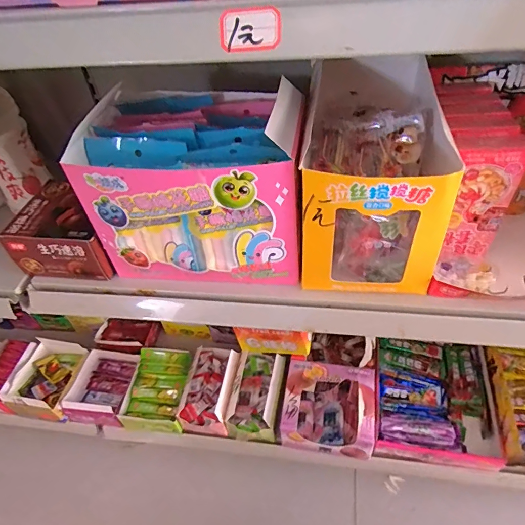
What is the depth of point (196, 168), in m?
0.389
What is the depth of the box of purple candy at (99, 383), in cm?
72.5
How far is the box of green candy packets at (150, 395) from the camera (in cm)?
68.6
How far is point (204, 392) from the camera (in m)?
0.663
